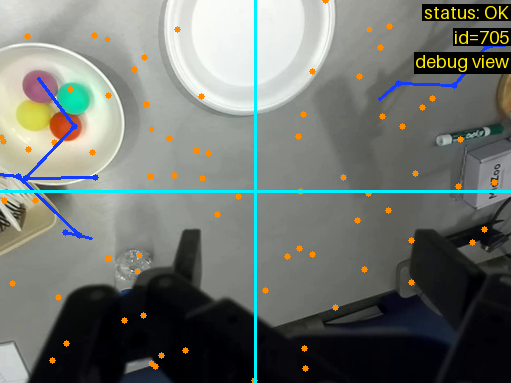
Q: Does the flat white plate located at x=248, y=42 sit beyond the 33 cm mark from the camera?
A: yep
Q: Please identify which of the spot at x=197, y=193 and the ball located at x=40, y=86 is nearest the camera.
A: the ball located at x=40, y=86
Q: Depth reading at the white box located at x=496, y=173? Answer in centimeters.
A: 71.6 cm
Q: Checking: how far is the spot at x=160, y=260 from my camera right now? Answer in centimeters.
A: 67.9 cm
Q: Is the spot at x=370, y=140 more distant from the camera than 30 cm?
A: yep
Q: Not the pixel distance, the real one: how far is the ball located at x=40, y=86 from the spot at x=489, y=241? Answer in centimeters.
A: 87.2 cm
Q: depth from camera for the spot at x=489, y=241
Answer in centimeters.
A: 84.7 cm
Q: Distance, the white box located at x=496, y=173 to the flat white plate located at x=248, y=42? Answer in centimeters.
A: 50.0 cm
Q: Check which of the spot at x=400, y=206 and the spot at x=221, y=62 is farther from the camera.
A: the spot at x=400, y=206
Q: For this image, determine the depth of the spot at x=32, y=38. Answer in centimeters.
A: 45.9 cm
